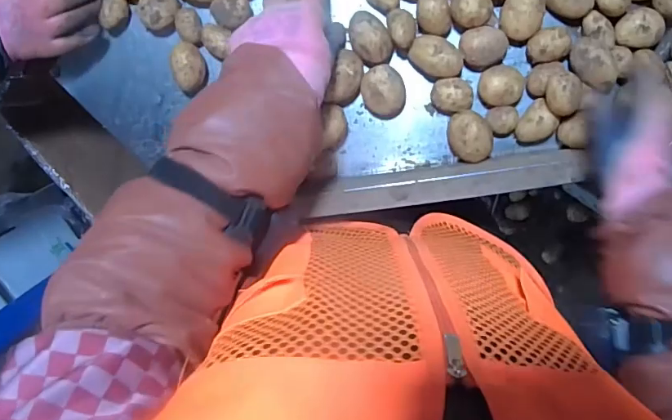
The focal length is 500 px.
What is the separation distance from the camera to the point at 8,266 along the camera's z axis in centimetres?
82.1

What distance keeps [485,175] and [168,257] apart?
12.10 inches

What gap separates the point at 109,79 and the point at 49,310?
347mm

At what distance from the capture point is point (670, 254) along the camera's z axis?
0.333m

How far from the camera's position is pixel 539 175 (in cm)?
47.6

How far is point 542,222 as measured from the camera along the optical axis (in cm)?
125.1

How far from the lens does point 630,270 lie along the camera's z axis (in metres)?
0.348

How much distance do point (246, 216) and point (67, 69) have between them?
0.353 metres

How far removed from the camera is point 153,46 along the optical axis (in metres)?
0.521

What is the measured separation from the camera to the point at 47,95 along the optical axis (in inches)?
31.78

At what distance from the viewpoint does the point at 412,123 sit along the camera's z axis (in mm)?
521

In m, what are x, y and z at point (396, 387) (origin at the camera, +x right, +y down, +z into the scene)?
(0.027, 0.081, 0.218)

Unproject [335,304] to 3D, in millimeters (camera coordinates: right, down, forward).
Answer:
(0, 58, 303)

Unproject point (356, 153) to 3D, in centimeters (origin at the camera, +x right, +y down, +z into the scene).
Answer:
(2.2, -6.0, 53.4)

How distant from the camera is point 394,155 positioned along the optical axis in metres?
0.528
